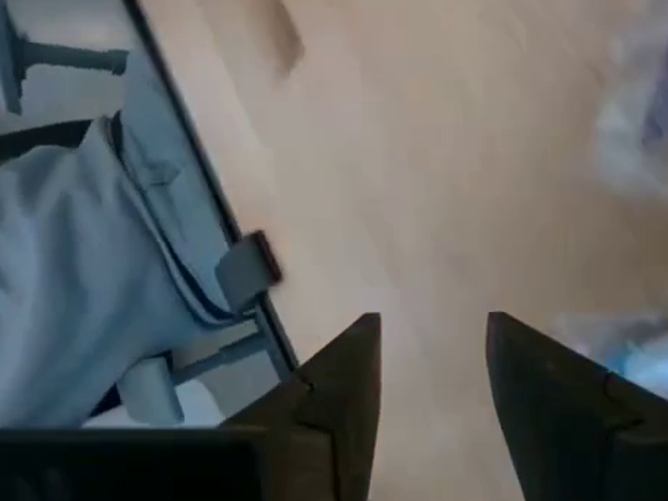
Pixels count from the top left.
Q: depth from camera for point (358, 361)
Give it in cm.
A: Approx. 7.8 cm
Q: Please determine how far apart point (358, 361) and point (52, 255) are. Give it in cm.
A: Approx. 63.5 cm
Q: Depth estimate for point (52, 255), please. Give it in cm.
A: Approx. 61.2 cm
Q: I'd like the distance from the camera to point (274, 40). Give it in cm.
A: Approx. 17.4 cm
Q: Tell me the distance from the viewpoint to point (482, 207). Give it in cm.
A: Approx. 12.4 cm
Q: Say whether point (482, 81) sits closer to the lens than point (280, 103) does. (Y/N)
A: Y
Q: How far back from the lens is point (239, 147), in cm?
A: Approx. 21.6 cm
